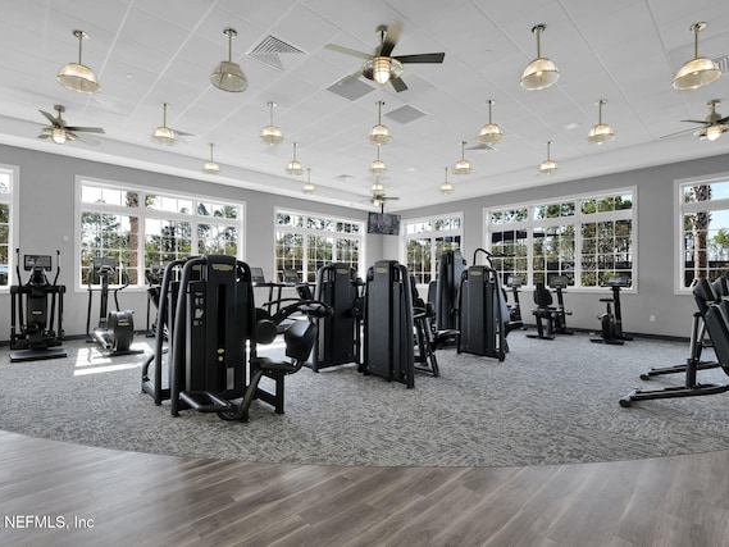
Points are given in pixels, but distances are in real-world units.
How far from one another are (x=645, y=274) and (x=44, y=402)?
408 inches

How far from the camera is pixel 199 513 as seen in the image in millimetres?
1911

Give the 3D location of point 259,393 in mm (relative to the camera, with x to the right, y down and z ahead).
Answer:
(-964, 1106, 3520)

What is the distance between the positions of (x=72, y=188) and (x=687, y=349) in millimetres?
12200

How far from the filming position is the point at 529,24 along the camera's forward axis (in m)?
4.19

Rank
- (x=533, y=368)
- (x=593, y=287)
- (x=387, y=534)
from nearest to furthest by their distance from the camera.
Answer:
1. (x=387, y=534)
2. (x=533, y=368)
3. (x=593, y=287)

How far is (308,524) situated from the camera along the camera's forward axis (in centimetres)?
184

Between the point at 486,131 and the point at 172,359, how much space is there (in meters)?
5.01

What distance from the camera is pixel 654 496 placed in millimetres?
2117

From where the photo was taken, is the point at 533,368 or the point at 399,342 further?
the point at 533,368

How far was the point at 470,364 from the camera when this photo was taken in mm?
5546

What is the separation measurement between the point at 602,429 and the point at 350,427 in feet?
6.64

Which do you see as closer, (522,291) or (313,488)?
(313,488)

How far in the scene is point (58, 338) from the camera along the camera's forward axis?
6.10m

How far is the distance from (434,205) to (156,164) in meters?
8.07

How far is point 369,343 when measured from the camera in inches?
193

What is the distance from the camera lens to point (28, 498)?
202 centimetres

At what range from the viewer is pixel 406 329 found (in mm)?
4323

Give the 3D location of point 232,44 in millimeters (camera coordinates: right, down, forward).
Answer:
(-1558, -2705, 4528)

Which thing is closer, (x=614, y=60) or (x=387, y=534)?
(x=387, y=534)

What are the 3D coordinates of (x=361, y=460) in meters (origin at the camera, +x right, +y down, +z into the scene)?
(-0.02, 1.22, 2.51)

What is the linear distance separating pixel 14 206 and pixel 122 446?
22.6 ft

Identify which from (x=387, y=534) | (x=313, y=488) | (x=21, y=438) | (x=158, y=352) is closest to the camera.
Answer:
(x=387, y=534)
